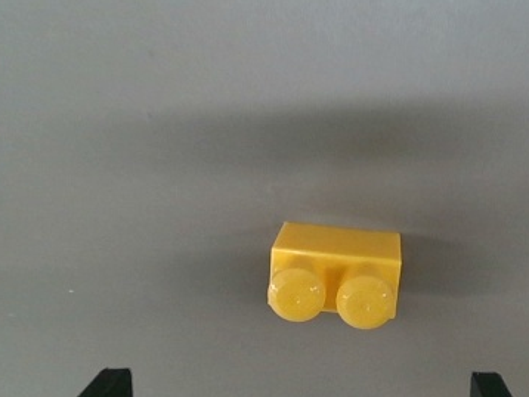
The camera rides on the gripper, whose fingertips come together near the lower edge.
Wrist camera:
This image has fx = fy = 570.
(1) What's the planar correction from the current tool axis to the block @ <327, 269>?
Solution: You'd go 0.4cm to the right and 0.6cm up.
(2) In the direction the fingers point, how far is the block @ <327, 269> ahead of the jaws?
Solution: Roughly 10.4cm ahead of the tips.
